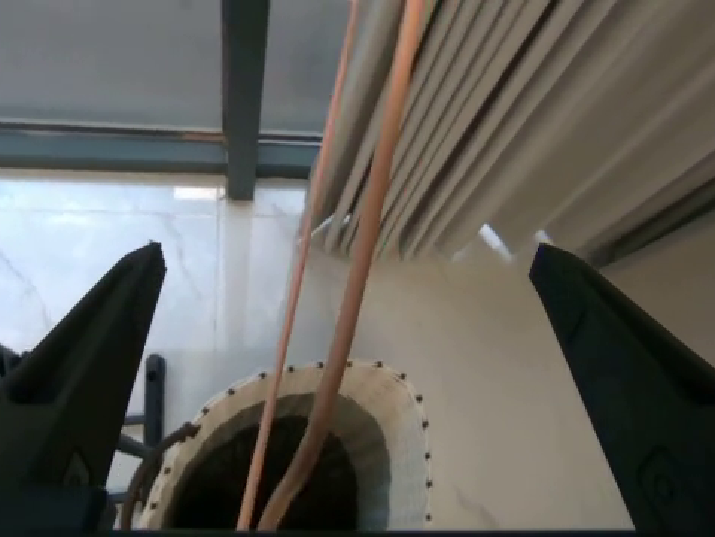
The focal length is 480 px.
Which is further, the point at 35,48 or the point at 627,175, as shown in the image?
the point at 627,175

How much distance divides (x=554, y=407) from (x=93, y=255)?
44.90 inches

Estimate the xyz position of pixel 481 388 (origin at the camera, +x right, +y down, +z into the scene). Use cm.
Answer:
(29.2, 28.4, 117.2)

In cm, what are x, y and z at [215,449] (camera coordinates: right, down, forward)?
(-27.6, 35.2, 91.0)

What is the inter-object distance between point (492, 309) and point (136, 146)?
96.5 centimetres

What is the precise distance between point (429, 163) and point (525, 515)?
792mm

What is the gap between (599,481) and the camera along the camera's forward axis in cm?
116.4

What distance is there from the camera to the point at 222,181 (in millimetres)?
1186

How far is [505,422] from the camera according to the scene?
1.156 metres

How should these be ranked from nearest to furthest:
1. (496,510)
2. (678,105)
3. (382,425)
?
(382,425), (678,105), (496,510)

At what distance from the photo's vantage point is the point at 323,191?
1.021 metres

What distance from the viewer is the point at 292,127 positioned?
119.3 cm

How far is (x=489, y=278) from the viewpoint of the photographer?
1293 mm

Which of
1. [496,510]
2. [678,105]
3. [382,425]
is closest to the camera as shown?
[382,425]

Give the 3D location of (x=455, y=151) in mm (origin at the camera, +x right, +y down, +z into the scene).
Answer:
(177, -214, 907)

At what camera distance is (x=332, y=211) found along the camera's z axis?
3.591 ft

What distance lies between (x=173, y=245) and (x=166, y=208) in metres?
0.098

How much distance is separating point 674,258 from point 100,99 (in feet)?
4.301

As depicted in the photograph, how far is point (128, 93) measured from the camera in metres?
1.019

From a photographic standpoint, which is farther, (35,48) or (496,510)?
(496,510)

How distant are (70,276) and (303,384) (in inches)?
25.53

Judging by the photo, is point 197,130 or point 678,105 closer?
point 678,105

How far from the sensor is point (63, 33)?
863 mm
